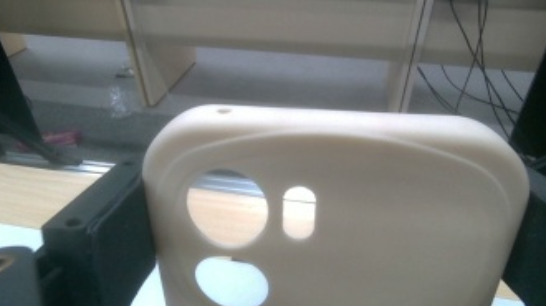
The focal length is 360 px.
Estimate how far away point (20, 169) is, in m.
0.432
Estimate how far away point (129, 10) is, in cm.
148.3
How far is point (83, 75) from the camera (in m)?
2.040
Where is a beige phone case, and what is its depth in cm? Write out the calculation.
Pixel: (338, 225)
Edges: (153, 223), (518, 223)
Apparent size = 518 - 153 = 365 px
Actual size ≈ 8.0 cm
Depth = focal length · actual size / apparent size = 360 · 8.0 / 365 = 7.9 cm
